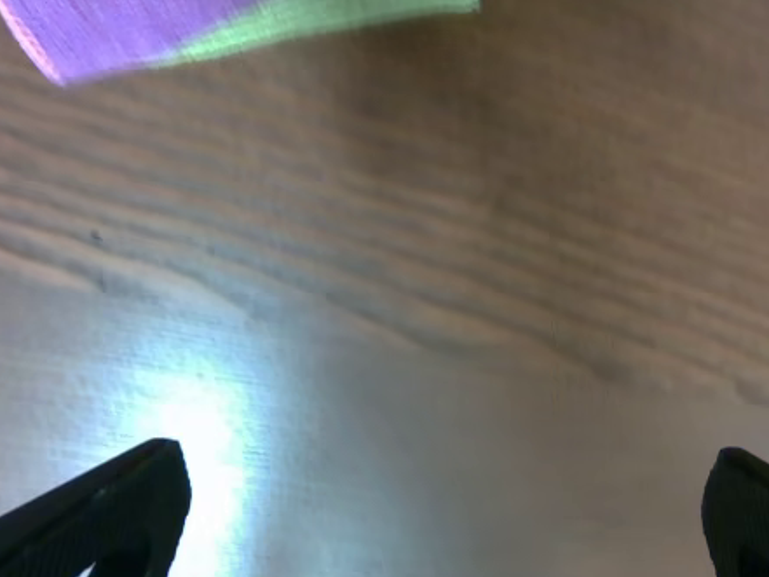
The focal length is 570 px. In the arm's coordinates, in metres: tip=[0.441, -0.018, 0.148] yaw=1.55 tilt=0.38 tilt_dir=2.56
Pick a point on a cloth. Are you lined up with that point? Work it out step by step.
Cloth: at (102, 20)
Spot straight below the gripper: (364, 303)
Offset right in the image ~ -0.080 m
Offset up in the image ~ 0.096 m
Image right, in the arm's axes = (cos(yaw), sin(yaw)) = (cos(1.55), sin(1.55)) = (0.021, 1.000)
Image up, in the arm's axes = (-sin(yaw), cos(yaw)) = (-1.000, 0.021)
Move = offset right * image right + offset up * image up = -0.080 * (0.021, 1.000) + 0.096 * (-1.000, 0.021) = (-0.098, -0.078) m
New position = tip + move = (0.441, -0.018) + (-0.098, -0.078) = (0.343, -0.096) m
Length of the move = sqrt((-0.098)**2 + (-0.078)**2) = 0.125 m
Lined up (within 0.02 m)? 0.125 >= 0.02, so no
